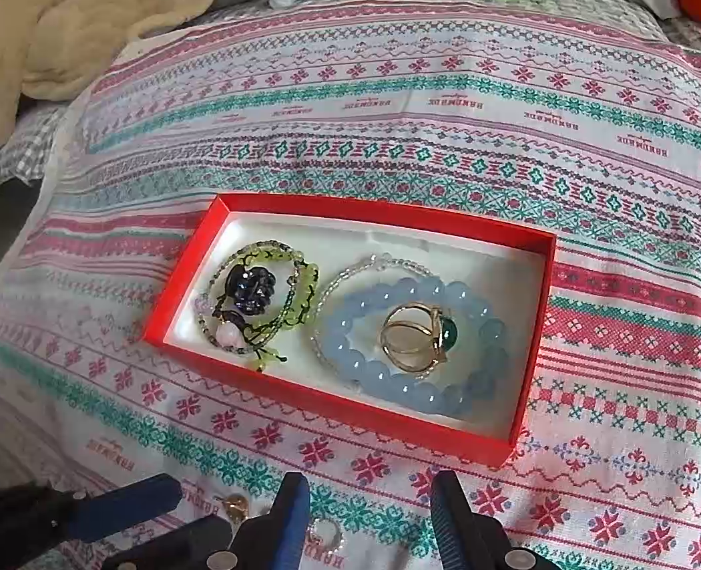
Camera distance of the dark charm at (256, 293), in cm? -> Its depth is about 19.2 cm.
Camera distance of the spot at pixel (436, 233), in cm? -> Its depth is about 18.6 cm.
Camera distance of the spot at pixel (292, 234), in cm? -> Its depth is about 21.1 cm.
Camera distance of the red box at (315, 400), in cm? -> Its depth is about 16.1 cm.
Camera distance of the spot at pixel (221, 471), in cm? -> Its depth is about 18.9 cm.
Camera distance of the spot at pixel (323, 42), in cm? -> Its depth is about 35.9 cm.
